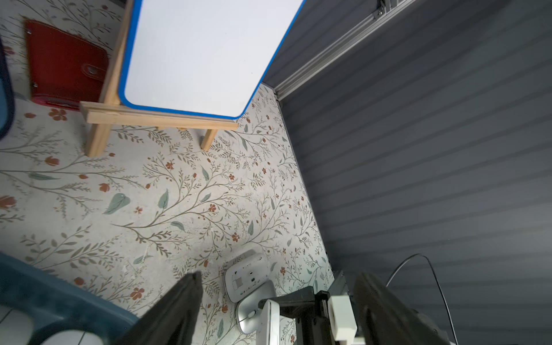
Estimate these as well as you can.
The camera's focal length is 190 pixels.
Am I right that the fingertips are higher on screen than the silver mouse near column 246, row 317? Yes
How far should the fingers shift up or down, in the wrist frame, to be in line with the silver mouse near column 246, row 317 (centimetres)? down by 27.9
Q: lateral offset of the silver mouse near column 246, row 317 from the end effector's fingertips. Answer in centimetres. left by 5.1
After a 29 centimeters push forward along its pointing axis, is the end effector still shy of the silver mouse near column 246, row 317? No
